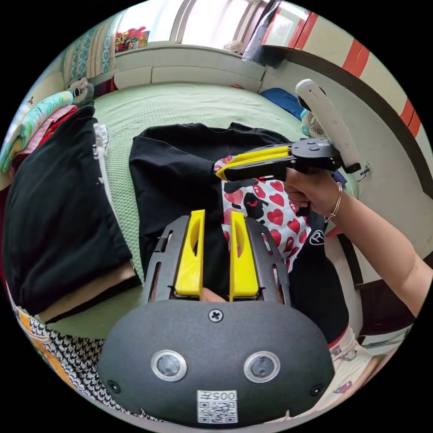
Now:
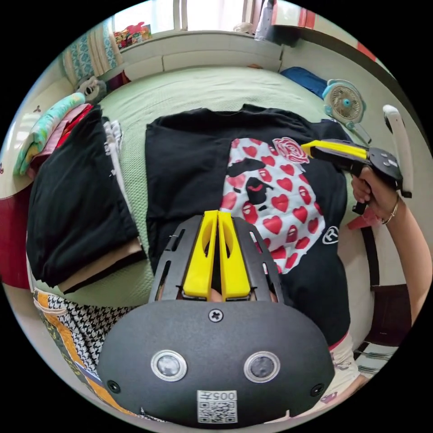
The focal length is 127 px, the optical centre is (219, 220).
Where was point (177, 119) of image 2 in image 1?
[167, 131]
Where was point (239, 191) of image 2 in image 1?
[239, 207]
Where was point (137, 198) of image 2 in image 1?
[125, 213]
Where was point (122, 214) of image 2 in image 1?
[112, 230]
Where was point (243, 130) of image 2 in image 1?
[233, 147]
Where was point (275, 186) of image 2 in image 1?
[269, 202]
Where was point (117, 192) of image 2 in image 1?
[105, 204]
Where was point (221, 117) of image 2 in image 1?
[214, 134]
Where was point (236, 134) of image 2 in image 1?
[228, 151]
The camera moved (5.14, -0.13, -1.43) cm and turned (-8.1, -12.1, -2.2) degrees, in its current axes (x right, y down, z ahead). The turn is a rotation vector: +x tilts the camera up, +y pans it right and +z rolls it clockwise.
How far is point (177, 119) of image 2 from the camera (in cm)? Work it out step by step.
Match in image 1: (167, 131)
Lens distortion: too large to triangulate
Depth ≈ 27.3 cm
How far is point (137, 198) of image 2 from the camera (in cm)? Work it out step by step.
Match in image 1: (125, 213)
Lens distortion: too large to triangulate
Depth ≈ 24.6 cm
